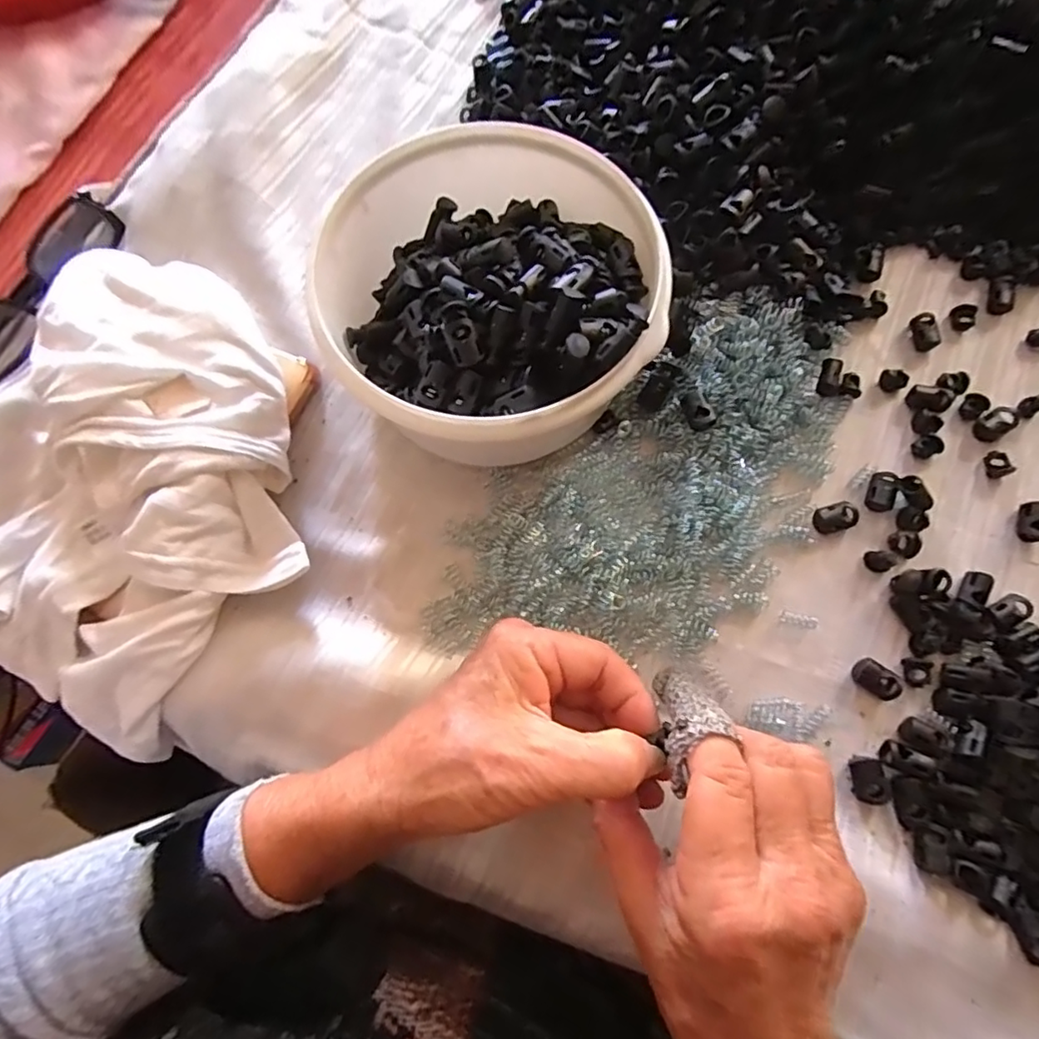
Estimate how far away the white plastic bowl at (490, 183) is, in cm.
28.4
